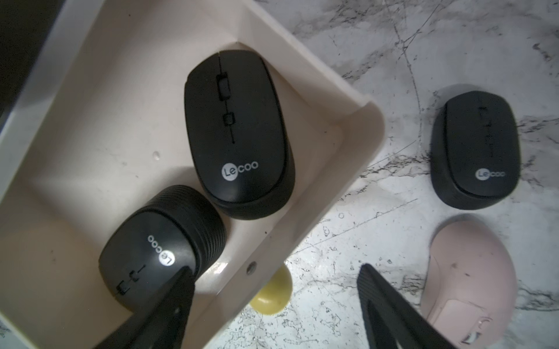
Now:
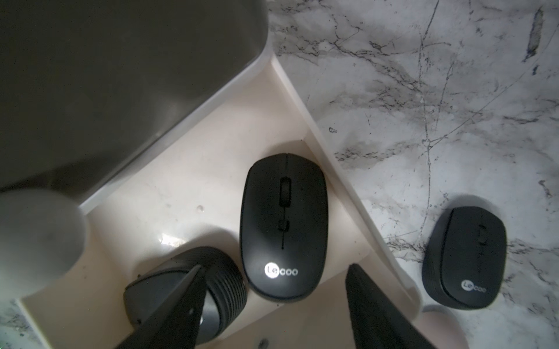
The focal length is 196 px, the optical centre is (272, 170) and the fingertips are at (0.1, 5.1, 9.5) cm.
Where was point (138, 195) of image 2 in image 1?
[93, 165]
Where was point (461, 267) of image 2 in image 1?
[470, 157]
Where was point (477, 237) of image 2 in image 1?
[480, 120]
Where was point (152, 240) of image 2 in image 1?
[120, 207]
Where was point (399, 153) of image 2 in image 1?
[375, 65]
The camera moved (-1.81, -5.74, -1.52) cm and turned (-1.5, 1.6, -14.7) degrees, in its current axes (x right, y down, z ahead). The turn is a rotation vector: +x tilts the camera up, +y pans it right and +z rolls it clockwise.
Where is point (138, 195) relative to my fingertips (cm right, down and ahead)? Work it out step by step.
In image 1: (93, 165)
Lens distortion: small
Corrected for the turn = (93, 165) rotated by (1.5, -1.6, 14.7) degrees = (90, 112)
Shift in y = 112 − 195 = -83 px
Pixels from centre = 112 − 170 = -58 px
Depth = (focal length × move down − pixels from centre × move ahead) / shift = (196 × (-5.74) − (-58) × (-1.52)) / (-83) = (-1125.04 − 88.16) / (-83) = -1213.2 / (-83) = 14.6 cm
Right of the camera = (x − centre x) × depth / focal length = (138 − 272) × 14.6 / 196 = -10.0 cm
Down from the camera = (y − centre y) × depth / focal length = (195 − 170) × 14.6 / 196 = 1.9 cm
From the fingertips = (right, down, depth) − fingertips = (-10.0, 1.9, 14.6) − (0.1, 5.1, 9.5) = (-10.1, -3.2, 5.1) cm
Between the fingers? no
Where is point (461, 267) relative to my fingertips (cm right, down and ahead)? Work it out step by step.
In image 1: (470, 157)
Lens distortion: small, but non-square pixels can throw off triangulation
Depth ≈ 18.4 cm
Right of the camera ≈ 17.8 cm
Down from the camera ≈ 8.6 cm
From the fingertips = (right, down, depth) − fingertips = (17.8, 8.6, 18.4) − (0.1, 5.1, 9.5) = (17.7, 3.5, 8.9) cm
Between the fingers? no
